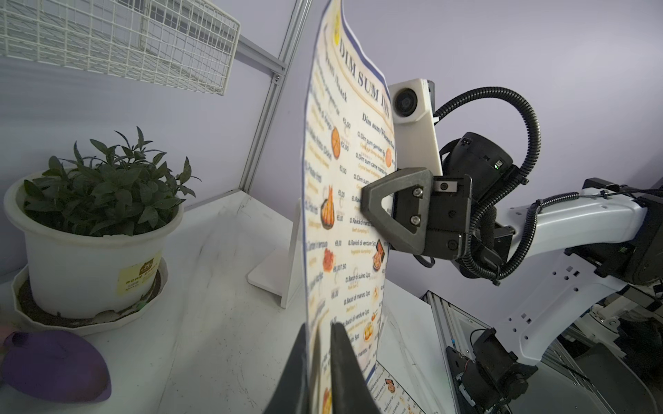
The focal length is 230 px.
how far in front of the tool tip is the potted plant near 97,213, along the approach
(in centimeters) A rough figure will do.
18 centimetres.
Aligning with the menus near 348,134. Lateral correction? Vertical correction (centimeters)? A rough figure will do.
Right: 1 centimetre / up: 6 centimetres.
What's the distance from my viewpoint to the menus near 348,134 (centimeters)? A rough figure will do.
13 centimetres.
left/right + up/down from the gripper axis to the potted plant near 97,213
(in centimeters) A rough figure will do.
Go 27 centimetres left and 4 centimetres down.
